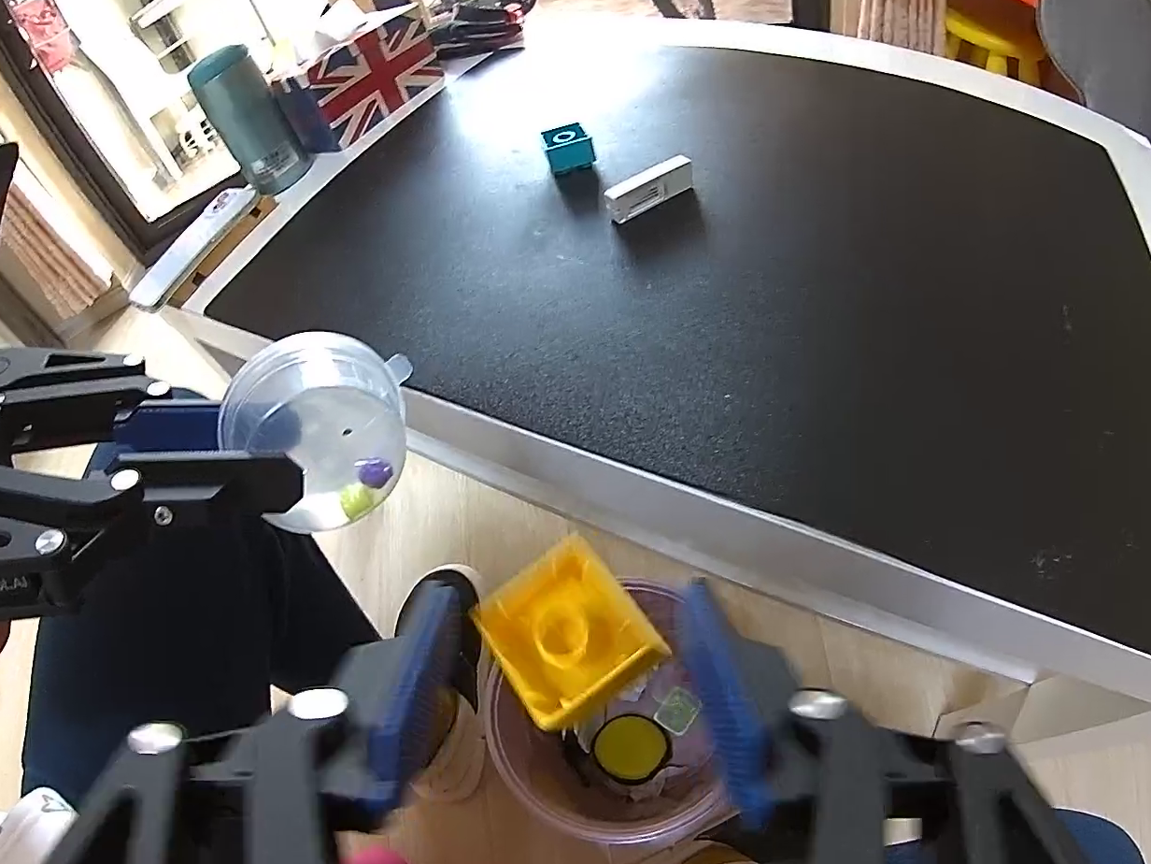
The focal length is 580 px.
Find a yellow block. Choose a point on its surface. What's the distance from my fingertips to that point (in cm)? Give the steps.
Where the fingertips would meet: pixel (567, 613), depth ≈ 12.9 cm
Yellow block: pixel (569, 643), depth ≈ 11.0 cm
Forward = object depth - fingertip depth = 11.0 - 12.9 = -1.9 cm
Right of the fingertips ≈ 0.0 cm
Down from the fingertips ≈ 0.1 cm
Total distance = sqrt(forward^2 + right^2 + down^2) = sqrt((-1.9)^2 + 0.0^2 + 0.1^2) = 1.9 cm
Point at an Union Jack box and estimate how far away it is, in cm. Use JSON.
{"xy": [373, 78], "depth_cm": 45.7}
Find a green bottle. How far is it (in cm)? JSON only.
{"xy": [251, 120], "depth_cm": 39.9}
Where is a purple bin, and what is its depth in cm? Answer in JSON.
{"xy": [527, 774], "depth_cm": 41.3}
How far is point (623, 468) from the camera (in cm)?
22.4
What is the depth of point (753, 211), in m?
0.29
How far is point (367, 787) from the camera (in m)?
0.07
